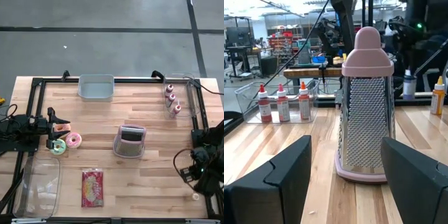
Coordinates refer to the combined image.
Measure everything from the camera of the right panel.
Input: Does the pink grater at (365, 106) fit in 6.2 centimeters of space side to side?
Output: no
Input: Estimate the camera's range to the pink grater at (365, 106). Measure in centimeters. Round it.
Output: 32 centimeters
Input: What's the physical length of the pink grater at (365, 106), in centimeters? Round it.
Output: 25 centimeters
